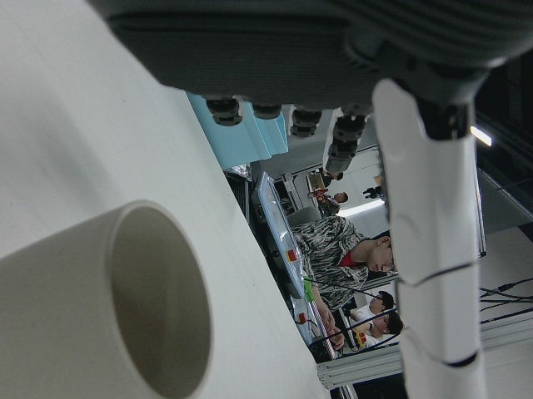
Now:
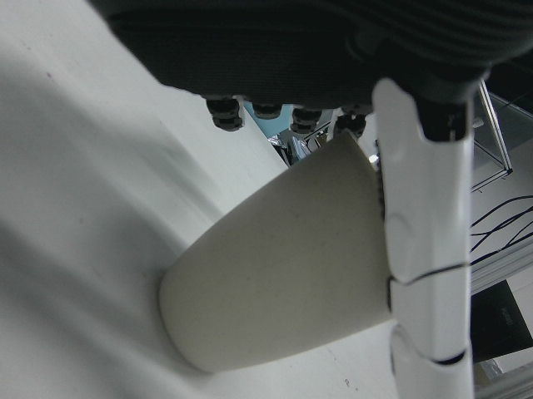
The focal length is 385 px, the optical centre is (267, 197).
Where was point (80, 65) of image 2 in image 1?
out of view
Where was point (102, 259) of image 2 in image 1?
out of view
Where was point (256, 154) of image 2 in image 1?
[193, 184]
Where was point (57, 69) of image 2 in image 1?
out of view
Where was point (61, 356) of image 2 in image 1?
out of view
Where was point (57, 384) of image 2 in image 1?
out of view
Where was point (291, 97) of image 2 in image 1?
on the gripper
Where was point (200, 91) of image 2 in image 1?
on the gripper
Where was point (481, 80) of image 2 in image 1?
on the gripper
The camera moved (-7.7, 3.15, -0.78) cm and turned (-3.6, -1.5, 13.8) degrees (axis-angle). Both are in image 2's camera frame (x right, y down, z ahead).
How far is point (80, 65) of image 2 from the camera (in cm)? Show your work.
In image 1: out of view, so can't triangulate
Estimated depth ≈ 22.3 cm
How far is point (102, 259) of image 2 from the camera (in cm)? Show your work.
In image 1: out of view, so can't triangulate
Estimated depth ≈ 15.3 cm
